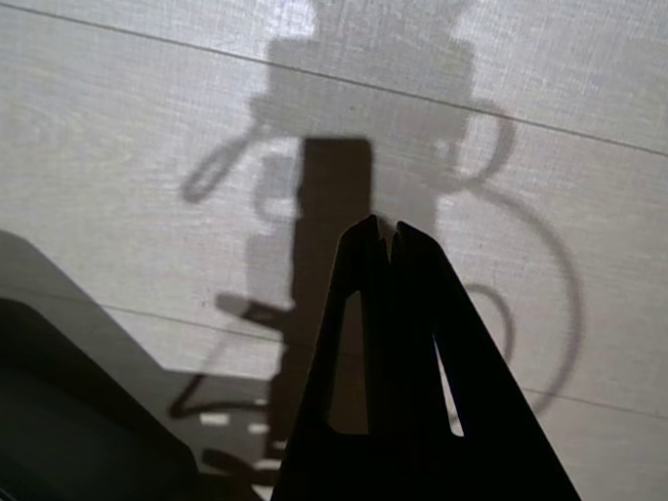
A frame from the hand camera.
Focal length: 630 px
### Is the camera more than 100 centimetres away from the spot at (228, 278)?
no

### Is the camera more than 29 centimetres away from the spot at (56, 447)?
yes

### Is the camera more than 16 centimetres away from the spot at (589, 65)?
yes

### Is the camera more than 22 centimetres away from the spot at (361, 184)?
yes

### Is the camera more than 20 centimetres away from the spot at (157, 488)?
yes

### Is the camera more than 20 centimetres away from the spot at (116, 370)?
yes

